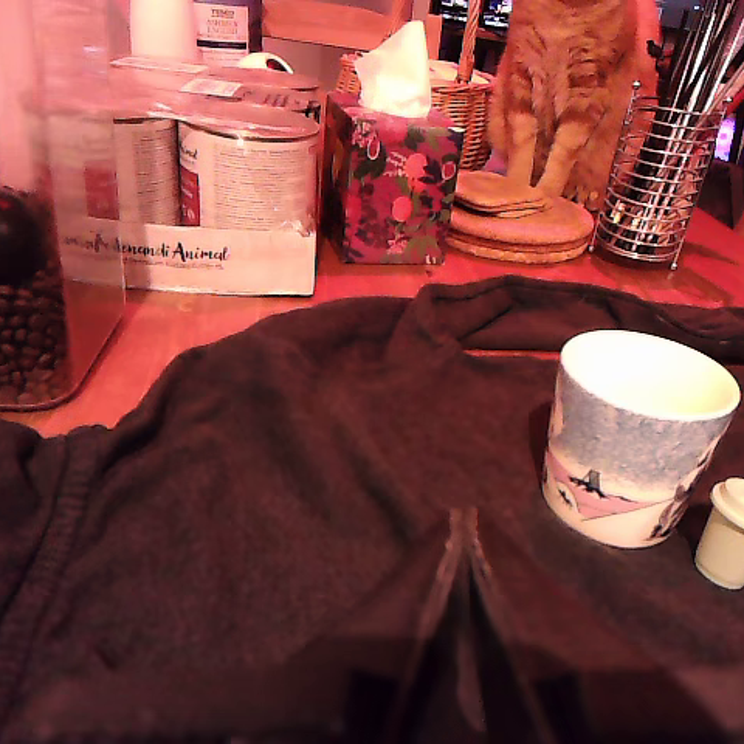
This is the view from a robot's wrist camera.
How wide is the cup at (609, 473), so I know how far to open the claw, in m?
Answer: Something like 0.066 m.
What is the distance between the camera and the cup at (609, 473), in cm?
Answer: Close to 28.9 cm.
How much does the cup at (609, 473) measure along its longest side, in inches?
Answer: Around 3.9 in long.
